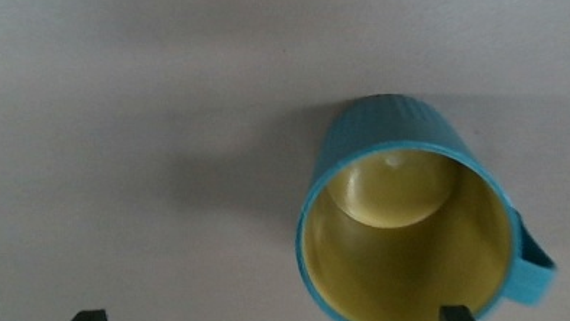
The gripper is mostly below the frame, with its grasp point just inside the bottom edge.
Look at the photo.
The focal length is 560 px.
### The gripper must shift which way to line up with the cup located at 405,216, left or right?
Right

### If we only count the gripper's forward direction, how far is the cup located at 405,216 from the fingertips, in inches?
5.2in

